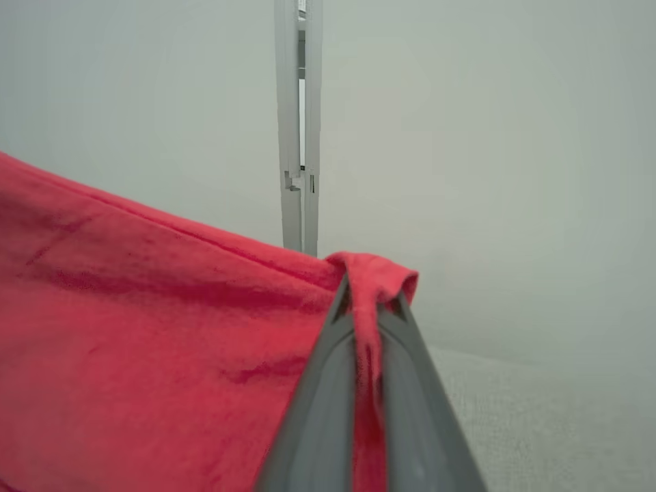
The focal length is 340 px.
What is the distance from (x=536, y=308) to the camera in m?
0.638

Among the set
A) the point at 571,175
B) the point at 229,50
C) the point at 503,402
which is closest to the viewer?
the point at 503,402

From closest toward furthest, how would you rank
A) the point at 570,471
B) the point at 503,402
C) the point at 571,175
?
the point at 570,471 → the point at 503,402 → the point at 571,175

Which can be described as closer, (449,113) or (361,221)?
(449,113)

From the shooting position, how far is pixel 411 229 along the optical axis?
644 mm

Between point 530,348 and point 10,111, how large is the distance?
1.260 metres

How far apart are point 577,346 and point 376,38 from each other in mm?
705

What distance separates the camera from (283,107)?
2.034ft

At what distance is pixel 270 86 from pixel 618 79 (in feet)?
1.846

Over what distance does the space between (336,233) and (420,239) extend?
16.9cm

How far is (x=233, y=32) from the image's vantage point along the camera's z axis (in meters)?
0.593

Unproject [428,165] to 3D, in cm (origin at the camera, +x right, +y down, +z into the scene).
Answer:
(18.1, -14.3, 58.9)

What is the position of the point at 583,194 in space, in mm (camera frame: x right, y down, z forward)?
(437, -88, 536)

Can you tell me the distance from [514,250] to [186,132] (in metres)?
0.678

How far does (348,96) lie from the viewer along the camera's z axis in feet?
1.908

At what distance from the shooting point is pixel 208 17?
594 mm

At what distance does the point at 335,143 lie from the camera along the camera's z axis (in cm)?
61.9

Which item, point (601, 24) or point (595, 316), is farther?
point (595, 316)

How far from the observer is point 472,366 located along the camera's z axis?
0.368m

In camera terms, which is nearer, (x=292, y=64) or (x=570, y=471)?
(x=570, y=471)

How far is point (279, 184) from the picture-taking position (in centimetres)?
68.0

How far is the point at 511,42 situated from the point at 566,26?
79 mm

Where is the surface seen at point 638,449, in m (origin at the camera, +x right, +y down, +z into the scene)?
(0.289, 0.192, 0.280)
